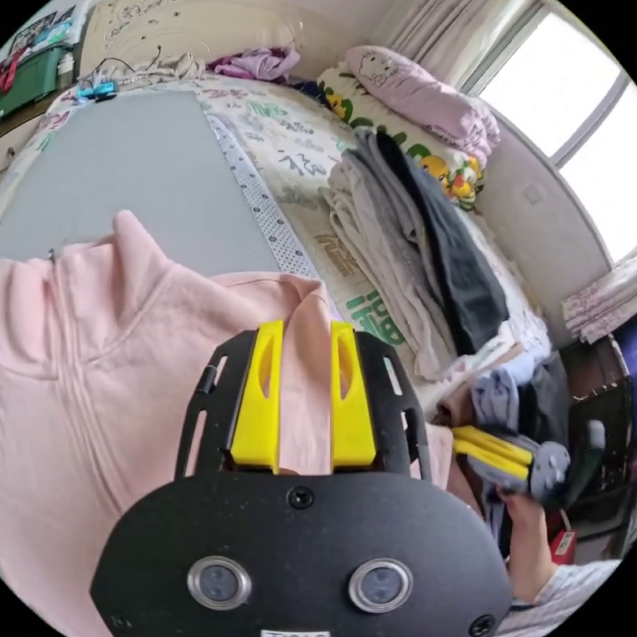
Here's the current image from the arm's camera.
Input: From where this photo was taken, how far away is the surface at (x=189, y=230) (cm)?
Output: 27.9 cm
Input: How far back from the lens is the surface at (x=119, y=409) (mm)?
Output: 149 mm
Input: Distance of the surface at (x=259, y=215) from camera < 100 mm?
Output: no
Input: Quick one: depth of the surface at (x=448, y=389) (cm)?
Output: 33.7 cm
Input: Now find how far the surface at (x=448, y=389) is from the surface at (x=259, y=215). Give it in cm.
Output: 42.7 cm
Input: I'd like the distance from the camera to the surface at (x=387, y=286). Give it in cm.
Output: 38.0 cm
